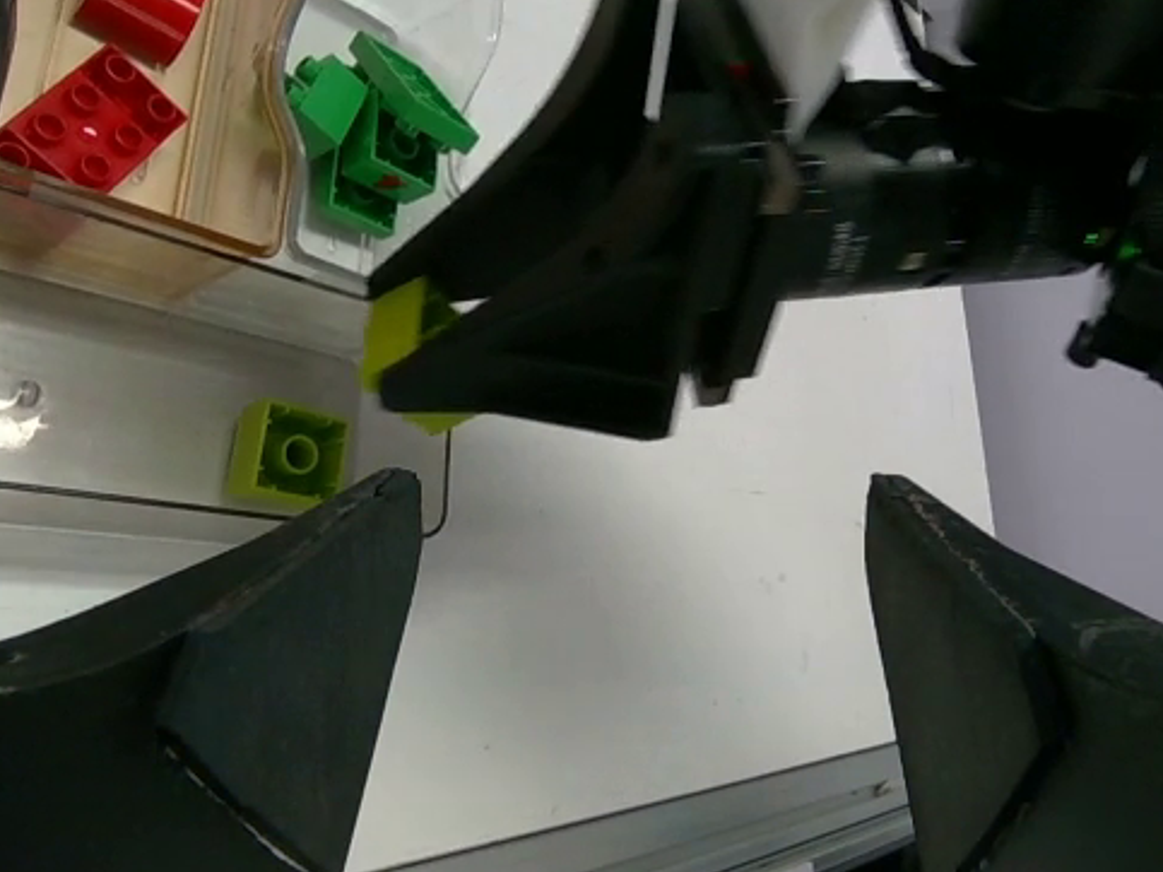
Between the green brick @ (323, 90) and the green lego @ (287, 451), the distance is 132 millimeters.
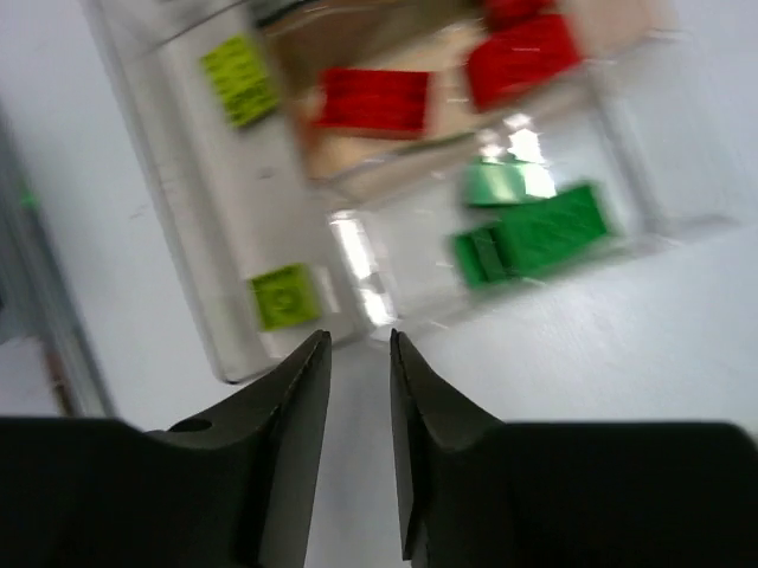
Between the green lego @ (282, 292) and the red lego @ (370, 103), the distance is 114 millimeters.
